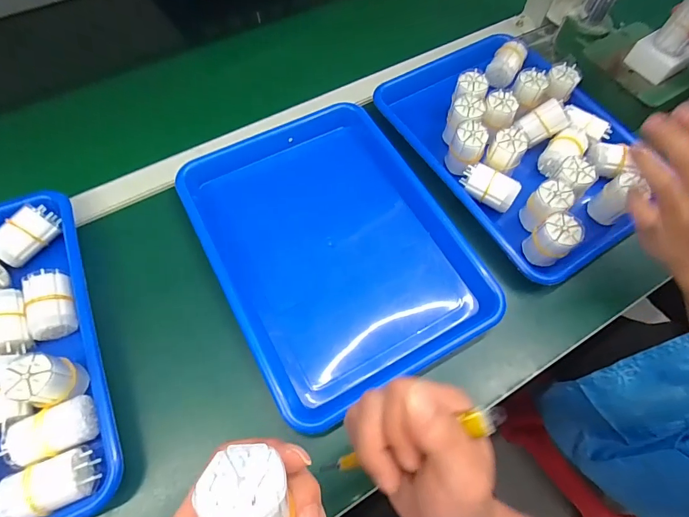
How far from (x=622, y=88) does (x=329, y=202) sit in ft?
1.395

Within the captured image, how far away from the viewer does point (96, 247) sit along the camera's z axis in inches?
16.70

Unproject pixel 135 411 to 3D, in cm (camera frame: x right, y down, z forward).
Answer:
(-19.7, 14.4, 37.4)

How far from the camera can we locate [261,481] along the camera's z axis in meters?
0.170

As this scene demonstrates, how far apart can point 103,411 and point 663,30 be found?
0.759 metres

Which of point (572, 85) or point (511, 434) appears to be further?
point (511, 434)

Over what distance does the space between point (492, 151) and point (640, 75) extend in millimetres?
263

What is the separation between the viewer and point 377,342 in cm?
41.2

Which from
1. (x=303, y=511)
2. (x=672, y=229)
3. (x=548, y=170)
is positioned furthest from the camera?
(x=548, y=170)

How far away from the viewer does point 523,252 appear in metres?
0.444

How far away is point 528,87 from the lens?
481 mm

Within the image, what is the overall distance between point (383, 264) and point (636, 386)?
43.5cm

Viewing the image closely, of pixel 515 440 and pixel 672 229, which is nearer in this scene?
pixel 672 229

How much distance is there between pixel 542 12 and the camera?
60.2 centimetres

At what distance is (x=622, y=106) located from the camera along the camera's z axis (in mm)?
520

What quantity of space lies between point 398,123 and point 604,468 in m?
0.680

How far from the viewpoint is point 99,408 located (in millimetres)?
350

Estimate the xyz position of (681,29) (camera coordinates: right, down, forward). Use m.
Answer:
(0.408, -0.277, 0.467)

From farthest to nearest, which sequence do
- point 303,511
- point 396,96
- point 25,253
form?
point 396,96
point 25,253
point 303,511

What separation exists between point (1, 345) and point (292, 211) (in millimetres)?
300

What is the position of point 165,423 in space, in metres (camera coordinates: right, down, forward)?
(-0.170, 0.157, 0.378)

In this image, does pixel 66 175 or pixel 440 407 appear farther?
pixel 66 175

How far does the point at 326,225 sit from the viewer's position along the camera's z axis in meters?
0.455
